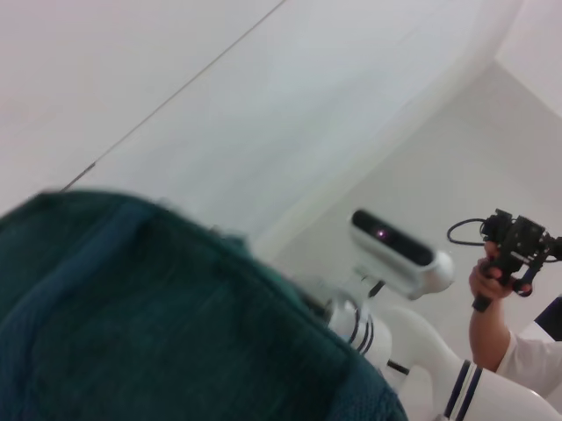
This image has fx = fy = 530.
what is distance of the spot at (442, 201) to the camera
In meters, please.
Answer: 1.605
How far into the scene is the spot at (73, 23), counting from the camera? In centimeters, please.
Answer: 43.5
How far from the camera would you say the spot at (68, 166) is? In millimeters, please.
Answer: 573
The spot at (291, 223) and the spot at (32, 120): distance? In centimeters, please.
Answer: 96.9
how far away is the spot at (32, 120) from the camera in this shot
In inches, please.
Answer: 19.2
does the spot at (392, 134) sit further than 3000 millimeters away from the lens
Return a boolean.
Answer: false
